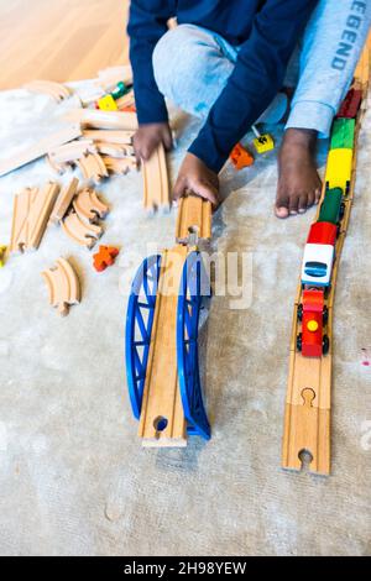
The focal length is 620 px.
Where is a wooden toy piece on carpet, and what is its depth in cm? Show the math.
Position in the image: (31, 216)
Endpoints: (16, 251), (48, 183)
Size in pixels = √((48 − 16)² + (251 − 183)²) = 75 px
True size ≈ 11.1 cm
Distance from the camera = focal length × true size / size in pixels = 620 × 11.1 / 75 = 91.8 cm
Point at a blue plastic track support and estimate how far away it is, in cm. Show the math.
Position in the image: (189, 344)
Endpoints: (192, 252), (192, 433)
Size in pixels = 433 − 252 = 181 px
True size ≈ 19.2 cm
Distance from the camera = focal length × true size / size in pixels = 620 × 19.2 / 181 = 65.8 cm
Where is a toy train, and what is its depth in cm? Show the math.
Position in the image: (327, 240)
Endpoints: (307, 356), (349, 97)
Size in pixels = √((349 − 307)² + (356 − 97)²) = 262 px
True size ≈ 30.2 cm
Distance from the camera = focal length × true size / size in pixels = 620 × 30.2 / 262 = 71.5 cm
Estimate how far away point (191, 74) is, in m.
0.85
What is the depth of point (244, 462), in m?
0.64
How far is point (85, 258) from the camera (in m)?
0.85
